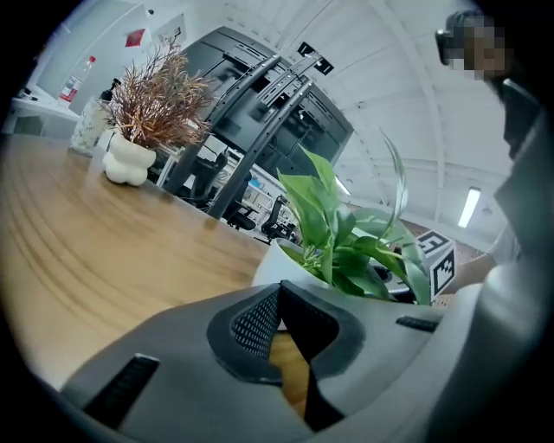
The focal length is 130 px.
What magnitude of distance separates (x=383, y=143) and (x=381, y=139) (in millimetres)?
83

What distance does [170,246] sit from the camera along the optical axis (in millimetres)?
144

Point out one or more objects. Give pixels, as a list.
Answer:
- white flower pot (281, 264)

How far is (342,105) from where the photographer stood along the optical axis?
163.2 cm

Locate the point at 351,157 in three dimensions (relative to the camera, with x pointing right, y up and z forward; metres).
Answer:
(1.692, 1.473, 2.592)

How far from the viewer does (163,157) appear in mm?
1436

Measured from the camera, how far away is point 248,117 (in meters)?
0.500

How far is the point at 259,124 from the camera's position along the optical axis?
522 millimetres

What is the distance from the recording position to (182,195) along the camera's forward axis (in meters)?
1.293

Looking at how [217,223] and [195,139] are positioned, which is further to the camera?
[217,223]

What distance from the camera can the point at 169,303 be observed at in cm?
8.2

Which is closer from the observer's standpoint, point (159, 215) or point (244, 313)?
point (244, 313)

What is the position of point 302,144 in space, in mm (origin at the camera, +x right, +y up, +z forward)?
(134, 424, 650)

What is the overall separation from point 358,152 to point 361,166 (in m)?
0.547

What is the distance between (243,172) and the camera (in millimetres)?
487

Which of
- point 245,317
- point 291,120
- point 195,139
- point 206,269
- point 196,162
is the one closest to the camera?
point 245,317

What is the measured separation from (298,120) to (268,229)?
2036 millimetres

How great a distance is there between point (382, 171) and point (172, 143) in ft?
11.683
